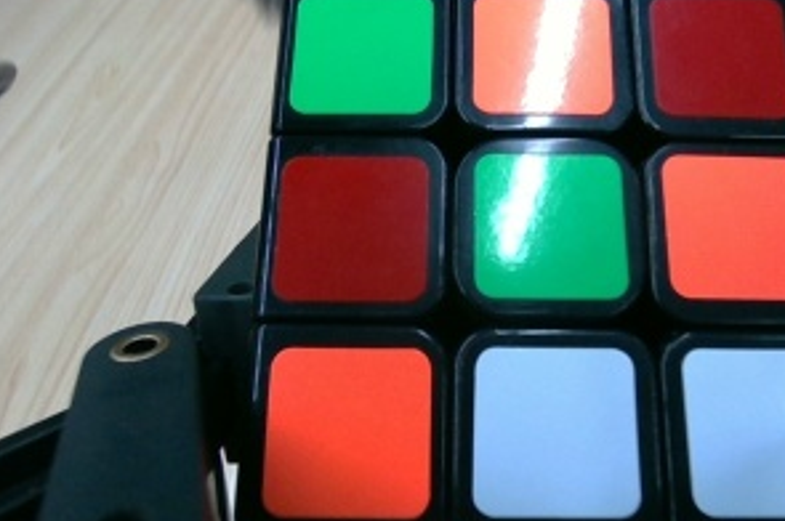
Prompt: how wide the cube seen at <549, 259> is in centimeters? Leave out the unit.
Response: 2.2

